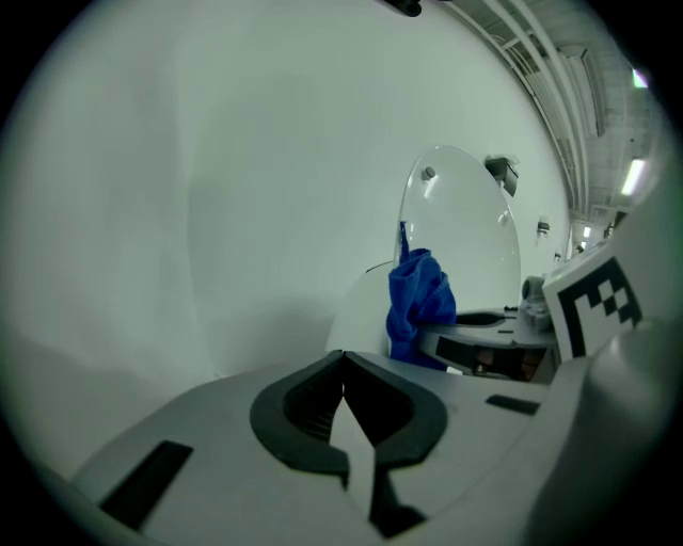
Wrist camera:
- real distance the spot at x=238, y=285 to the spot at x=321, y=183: 349mm
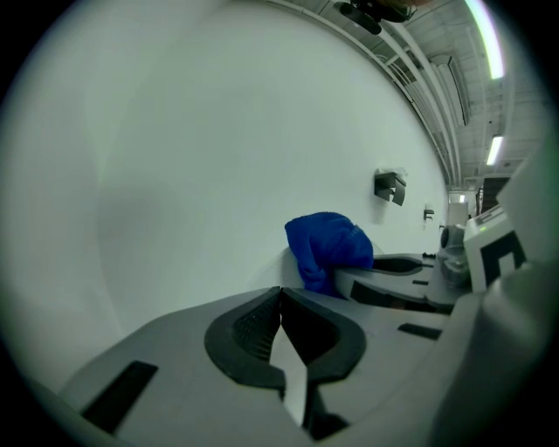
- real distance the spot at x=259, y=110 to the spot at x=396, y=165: 857mm
